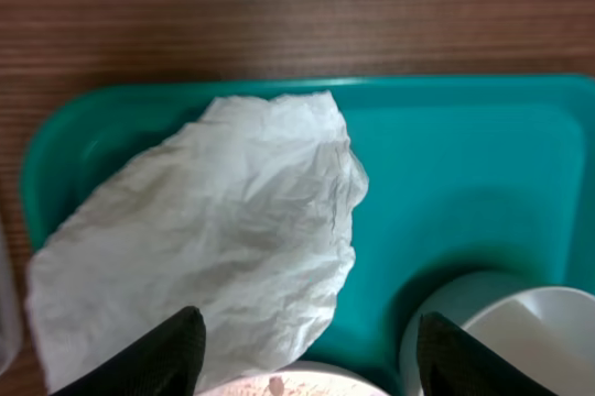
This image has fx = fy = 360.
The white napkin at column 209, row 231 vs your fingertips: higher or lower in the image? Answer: Higher
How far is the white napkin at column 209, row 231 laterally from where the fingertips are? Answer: Left: 4.7 centimeters
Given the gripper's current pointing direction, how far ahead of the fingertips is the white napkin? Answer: 7.1 centimeters
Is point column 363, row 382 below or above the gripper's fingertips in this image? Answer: Below
